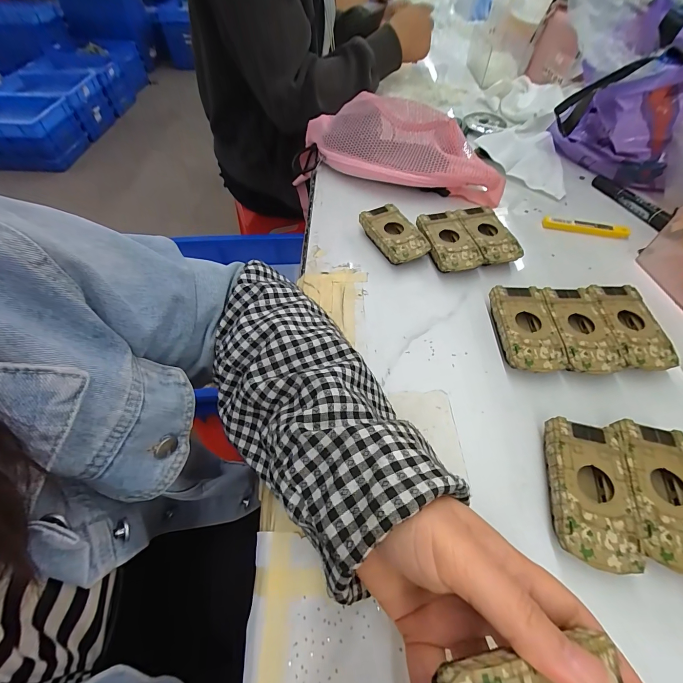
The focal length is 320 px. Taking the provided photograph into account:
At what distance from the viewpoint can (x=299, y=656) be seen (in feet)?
0.64

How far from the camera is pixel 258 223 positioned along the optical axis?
983mm

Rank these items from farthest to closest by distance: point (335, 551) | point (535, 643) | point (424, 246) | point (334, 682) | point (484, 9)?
point (484, 9) > point (424, 246) > point (334, 682) > point (335, 551) > point (535, 643)

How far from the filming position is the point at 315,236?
1.380ft

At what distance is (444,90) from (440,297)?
532 mm

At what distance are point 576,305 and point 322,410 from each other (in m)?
0.29

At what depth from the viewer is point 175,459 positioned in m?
0.24

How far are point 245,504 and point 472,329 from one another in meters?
0.34

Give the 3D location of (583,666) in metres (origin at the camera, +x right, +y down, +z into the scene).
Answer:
(0.084, 0.113, 0.111)

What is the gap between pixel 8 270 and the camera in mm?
156

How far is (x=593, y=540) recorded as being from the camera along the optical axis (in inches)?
8.31

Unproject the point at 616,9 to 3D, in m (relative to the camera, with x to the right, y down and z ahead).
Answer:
(0.389, -0.469, 0.450)

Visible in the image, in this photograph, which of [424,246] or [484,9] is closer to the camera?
[424,246]

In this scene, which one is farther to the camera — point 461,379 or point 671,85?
point 671,85

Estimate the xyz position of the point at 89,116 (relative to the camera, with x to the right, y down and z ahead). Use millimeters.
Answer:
(-1565, -1398, 1977)

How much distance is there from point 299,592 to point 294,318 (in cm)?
19.0

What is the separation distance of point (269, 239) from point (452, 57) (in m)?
0.81

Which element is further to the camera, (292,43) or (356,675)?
(292,43)

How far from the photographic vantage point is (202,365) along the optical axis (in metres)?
0.28

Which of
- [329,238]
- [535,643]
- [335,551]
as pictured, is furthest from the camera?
[329,238]

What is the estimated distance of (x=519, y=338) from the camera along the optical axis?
300 mm

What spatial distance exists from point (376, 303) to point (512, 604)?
28.0 centimetres

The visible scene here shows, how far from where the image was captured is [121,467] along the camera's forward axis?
202 mm
